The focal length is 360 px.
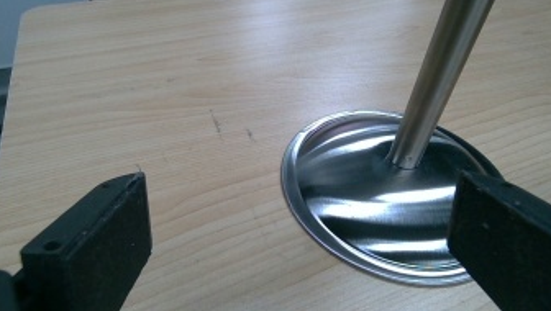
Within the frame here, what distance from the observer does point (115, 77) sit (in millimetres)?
308

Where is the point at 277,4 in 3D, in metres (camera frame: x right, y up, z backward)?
(0.002, 0.186, -0.443)

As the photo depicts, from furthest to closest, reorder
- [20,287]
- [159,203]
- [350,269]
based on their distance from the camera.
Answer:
[159,203], [350,269], [20,287]

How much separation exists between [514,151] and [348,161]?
0.130 metres

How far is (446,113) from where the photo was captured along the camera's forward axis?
0.973 feet

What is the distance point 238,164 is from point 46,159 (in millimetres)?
130

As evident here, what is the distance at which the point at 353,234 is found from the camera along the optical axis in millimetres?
200

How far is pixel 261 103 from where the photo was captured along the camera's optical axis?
0.291 meters

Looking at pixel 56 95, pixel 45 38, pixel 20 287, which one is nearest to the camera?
pixel 20 287

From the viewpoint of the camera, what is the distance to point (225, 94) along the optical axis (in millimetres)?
299

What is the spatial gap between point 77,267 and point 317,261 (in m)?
0.146

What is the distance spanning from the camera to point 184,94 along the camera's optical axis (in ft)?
0.969

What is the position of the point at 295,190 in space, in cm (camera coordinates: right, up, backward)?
(1.2, -2.2, -22.1)

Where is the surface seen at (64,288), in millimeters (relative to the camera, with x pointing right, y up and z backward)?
(-37, -23, -60)

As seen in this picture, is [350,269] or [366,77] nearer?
[350,269]

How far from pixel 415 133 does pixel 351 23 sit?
0.811 ft

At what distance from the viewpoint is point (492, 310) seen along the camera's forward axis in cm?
17.7

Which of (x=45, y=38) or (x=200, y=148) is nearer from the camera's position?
(x=200, y=148)

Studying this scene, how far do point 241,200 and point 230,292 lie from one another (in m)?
0.059

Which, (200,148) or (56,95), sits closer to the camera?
(200,148)

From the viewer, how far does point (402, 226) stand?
20.5 centimetres

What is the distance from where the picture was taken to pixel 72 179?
22.2 cm

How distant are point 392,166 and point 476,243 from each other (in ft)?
0.476
